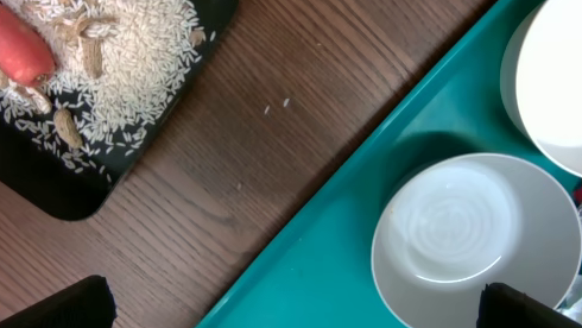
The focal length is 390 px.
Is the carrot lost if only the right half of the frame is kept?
Yes.
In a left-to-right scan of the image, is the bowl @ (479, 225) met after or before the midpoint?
After.
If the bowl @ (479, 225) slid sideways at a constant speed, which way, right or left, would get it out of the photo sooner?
Right.
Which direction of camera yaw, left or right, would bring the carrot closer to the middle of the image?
Left.
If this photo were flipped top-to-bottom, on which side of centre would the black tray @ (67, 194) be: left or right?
Left.
